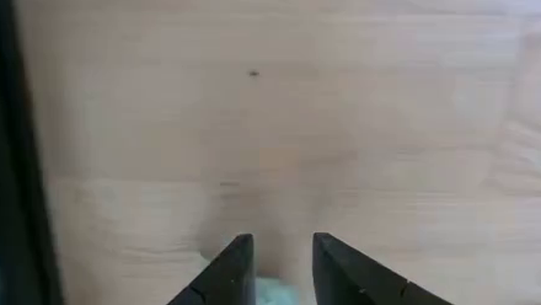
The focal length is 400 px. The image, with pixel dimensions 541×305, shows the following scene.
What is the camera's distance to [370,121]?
11.5 cm

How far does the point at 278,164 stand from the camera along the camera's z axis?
0.119 m

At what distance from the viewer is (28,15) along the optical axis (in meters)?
0.108

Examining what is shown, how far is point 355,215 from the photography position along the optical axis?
12.4 centimetres

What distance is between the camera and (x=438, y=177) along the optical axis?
0.393ft

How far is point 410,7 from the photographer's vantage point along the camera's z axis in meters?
0.107

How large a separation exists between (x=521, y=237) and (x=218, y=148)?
0.097 metres

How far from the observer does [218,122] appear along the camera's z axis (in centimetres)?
11.5

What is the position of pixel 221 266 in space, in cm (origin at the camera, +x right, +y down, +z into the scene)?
(-1.0, 2.4, 8.2)

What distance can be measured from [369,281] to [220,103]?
6.3cm

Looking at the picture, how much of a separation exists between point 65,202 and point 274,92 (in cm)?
7.6

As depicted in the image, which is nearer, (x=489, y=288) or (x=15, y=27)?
(x=15, y=27)

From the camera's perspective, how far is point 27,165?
10.7 cm

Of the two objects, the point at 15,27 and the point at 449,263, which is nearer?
the point at 15,27

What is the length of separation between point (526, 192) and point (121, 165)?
0.122m

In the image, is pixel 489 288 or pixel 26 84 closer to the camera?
pixel 26 84

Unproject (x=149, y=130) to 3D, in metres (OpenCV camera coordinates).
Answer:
(-0.036, -0.006, 0.116)

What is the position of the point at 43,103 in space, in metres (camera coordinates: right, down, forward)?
(-0.068, -0.015, 0.115)

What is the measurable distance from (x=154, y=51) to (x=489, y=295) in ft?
0.428

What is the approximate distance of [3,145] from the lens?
99 mm
